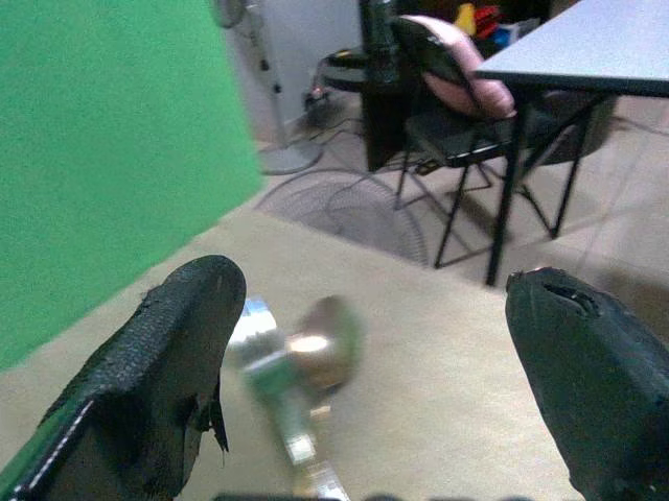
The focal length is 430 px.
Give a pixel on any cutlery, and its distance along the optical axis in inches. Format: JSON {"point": [295, 361], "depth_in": 9.1}
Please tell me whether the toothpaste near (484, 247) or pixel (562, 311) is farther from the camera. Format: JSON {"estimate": null}
